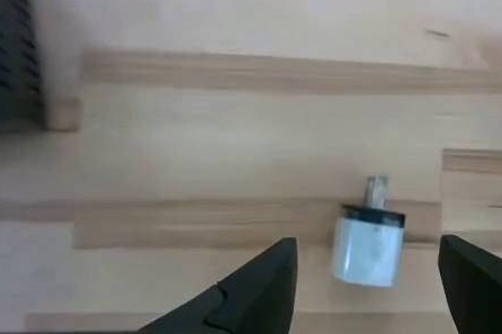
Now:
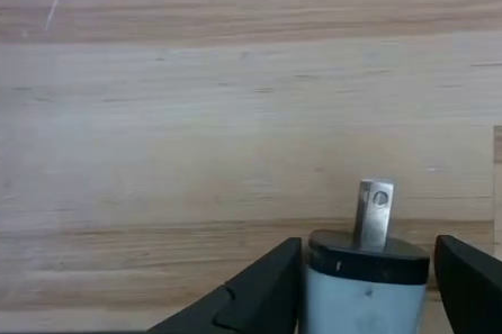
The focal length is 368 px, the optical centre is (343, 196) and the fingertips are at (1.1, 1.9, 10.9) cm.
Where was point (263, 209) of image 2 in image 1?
[306, 190]
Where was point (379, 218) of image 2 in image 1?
[380, 193]
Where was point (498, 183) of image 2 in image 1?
[444, 181]
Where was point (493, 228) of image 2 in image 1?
[441, 207]
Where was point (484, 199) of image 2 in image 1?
[436, 190]
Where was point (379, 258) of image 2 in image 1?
[382, 211]
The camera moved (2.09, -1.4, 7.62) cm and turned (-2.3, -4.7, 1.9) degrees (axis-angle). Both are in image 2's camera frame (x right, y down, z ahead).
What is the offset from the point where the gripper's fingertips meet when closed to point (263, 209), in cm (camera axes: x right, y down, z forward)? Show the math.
Same point in image 1: (306, 190)
Lens distortion: small
Corrected for the turn = (306, 190) rotated by (2.3, 4.7, -1.9) degrees = (336, 176)
Shift in x = 336 − 263 = 73 px
Pixels from centre = 336 − 343 = -7 px
Depth = (focal length × move right − pixels from centre × move ahead) / shift = (368 × 2.09 − (-7) × 7.62) / 73 = (769.12 − (-53.34)) / 73 = 822.46 / 73 = 11.3 cm
Right of the camera = (x − centre x) × depth / focal length = (263 − 343) × 11.3 / 368 = -2.5 cm
Down from the camera = (y − centre y) × depth / focal length = (209 − 196) × 11.3 / 368 = 0.4 cm
Offset = (right, down, depth) − fingertips = (-2.5, 0.4, 11.3) − (1.1, 1.9, 10.9) = (-3.6, -1.5, 0.4) cm
Between the fingers? maybe
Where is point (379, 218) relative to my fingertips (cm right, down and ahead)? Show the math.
Same point in image 1: (380, 193)
Lens distortion: small
Corrected for the turn = (380, 193) rotated by (2.3, 4.7, -1.9) degrees = (411, 176)
Shift in y = 176 − 218 = -42 px
Pixels from centre = 176 − 196 = -20 px
Depth = (focal length × move down − pixels from centre × move ahead) / shift = (368 × (-1.4) − (-20) × 7.62) / (-42) = (-515.2 − (-152.4)) / (-42) = -362.8 / (-42) = 8.6 cm
Right of the camera = (x − centre x) × depth / focal length = (379 − 343) × 8.6 / 368 = 0.8 cm
Down from the camera = (y − centre y) × depth / focal length = (218 − 196) × 8.6 / 368 = 0.5 cm
Offset = (right, down, depth) − fingertips = (0.8, 0.5, 8.6) − (1.1, 1.9, 10.9) = (-0.3, -1.4, -2.3) cm
Between the fingers? no
